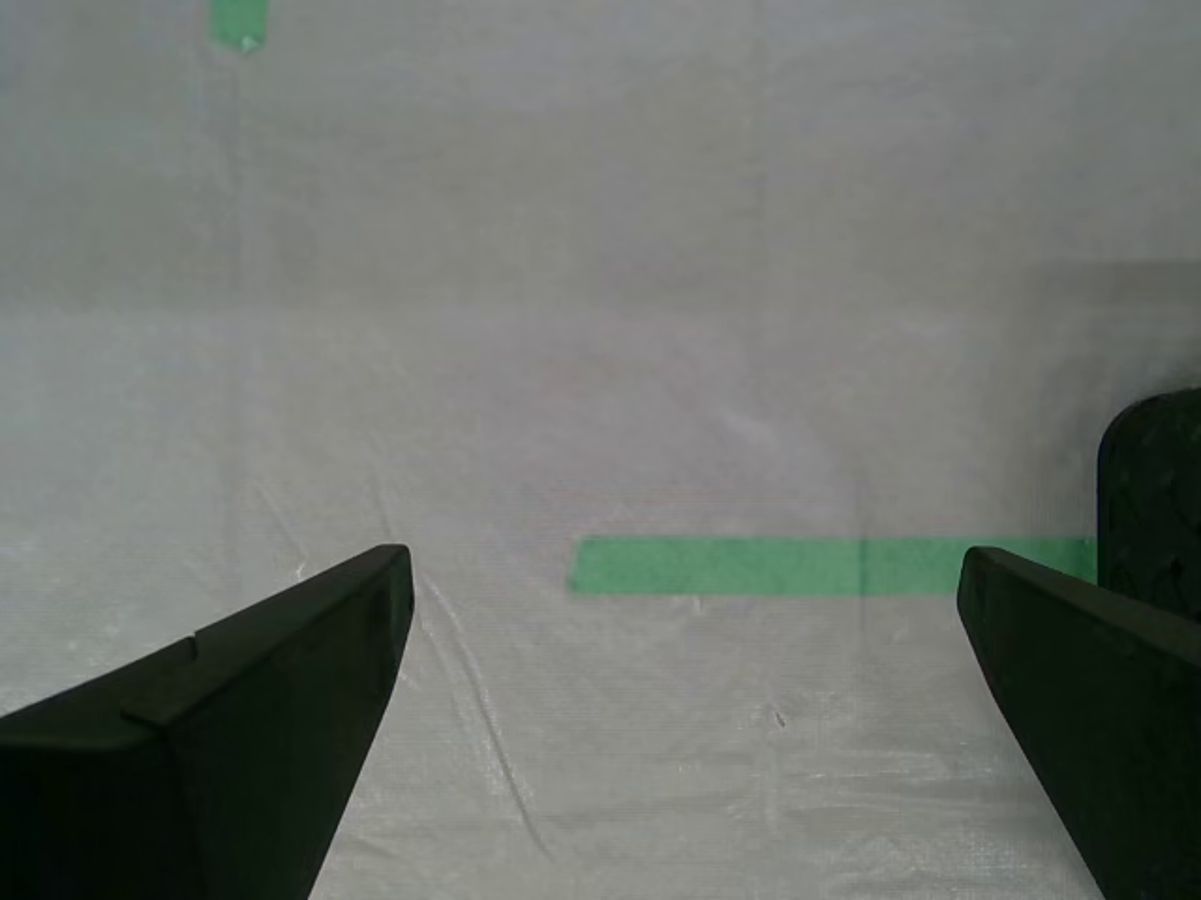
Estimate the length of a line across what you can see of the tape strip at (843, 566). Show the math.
Physical size: about 17.4 cm
Edge pixels: (575, 565), (1095, 567)
Size in the image = sqrt((1095 - 575)^2 + (567 - 565)^2) = 520 px
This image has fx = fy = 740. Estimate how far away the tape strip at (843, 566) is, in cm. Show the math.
Distance = focal length * physical size / size in the image = 740 * 17.4 / 520 = 24.8 cm
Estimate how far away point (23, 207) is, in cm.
24.3
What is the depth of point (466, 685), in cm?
24.0
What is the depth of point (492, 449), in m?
0.241
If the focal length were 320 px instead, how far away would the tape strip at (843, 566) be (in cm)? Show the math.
Distance = focal length * physical size / size in the image = 320 * 17.4 / 520 = 10.7 cm
